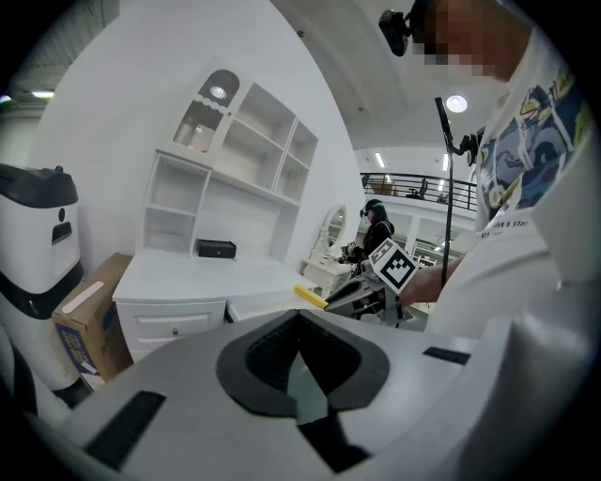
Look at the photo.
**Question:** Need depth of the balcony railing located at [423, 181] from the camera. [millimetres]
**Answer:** 3388 mm.

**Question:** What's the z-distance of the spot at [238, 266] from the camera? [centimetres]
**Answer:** 80.8 cm.

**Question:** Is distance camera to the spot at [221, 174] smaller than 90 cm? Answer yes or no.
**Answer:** Yes.

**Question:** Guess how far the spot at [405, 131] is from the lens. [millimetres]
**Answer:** 3210 mm.

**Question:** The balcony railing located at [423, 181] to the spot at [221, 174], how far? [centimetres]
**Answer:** 530.4 cm.

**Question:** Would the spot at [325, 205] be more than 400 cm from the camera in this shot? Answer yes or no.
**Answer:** No.

